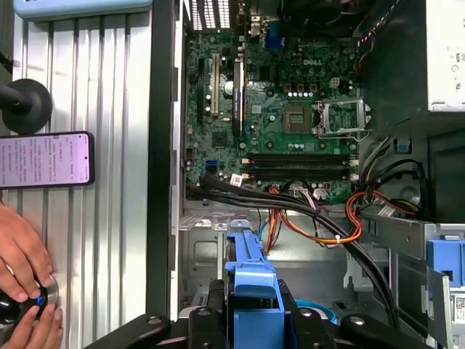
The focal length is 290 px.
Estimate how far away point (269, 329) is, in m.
0.114
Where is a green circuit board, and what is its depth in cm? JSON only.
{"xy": [286, 79], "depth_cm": 41.3}
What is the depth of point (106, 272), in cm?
42.4
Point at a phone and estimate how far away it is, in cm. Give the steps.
Location: (46, 160)
Opposite edges: (45, 133), (47, 186)
Span in the image = √((47 − 45)² + (186 − 133)²) = 53 px
True span ≈ 7.8 cm
Distance from the camera = focal length × true span ÷ span in the image = 290 × 7.8 ÷ 53 = 42.7 cm
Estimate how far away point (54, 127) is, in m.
0.431
